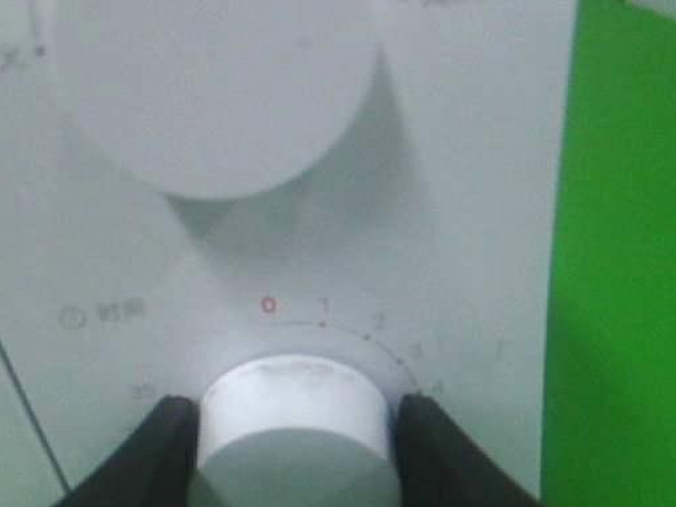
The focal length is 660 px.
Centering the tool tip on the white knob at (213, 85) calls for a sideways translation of 0.4in to the left.
